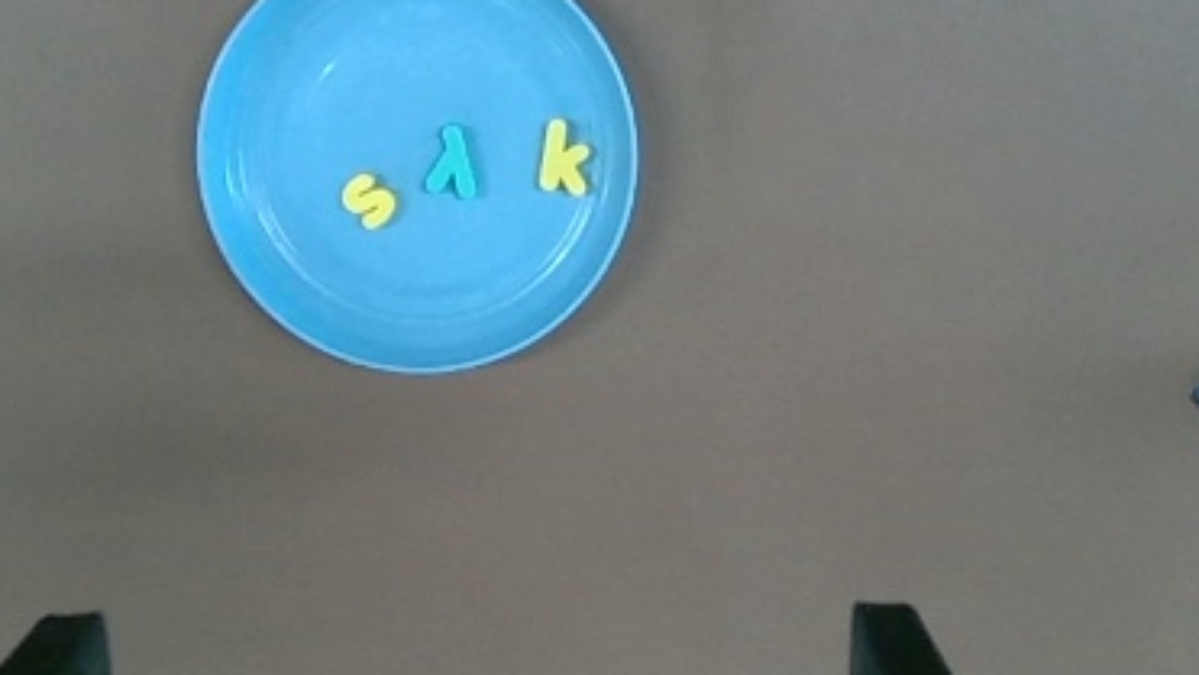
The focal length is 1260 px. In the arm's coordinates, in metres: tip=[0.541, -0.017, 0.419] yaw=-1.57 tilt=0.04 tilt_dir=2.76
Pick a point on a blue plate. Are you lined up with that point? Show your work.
Blue plate: at (402, 40)
Spot straight below the gripper: (559, 177)
Gap right in the picture ≈ -0.071 m
Gap up in the picture ≈ 0.064 m
Picture right, in the arm's axes = (cos(yaw), sin(yaw)) = (cos(-1.57), sin(-1.57)) = (0.001, -1.000)
Picture up, in the arm's axes = (-sin(yaw), cos(yaw)) = (1.000, 0.001)
Move = gap right * picture right + gap up * picture up = -0.071 * (0.001, -1.000) + 0.064 * (1.000, 0.001) = (0.064, 0.071) m
Goal = tip + move = (0.541, -0.017) + (0.064, 0.071) = (0.605, 0.054) m
Distance to move = sqrt(0.064^2 + 0.071^2) = 0.096 m
Lined up (within 0.02 m)? 0.096 >= 0.02, so no
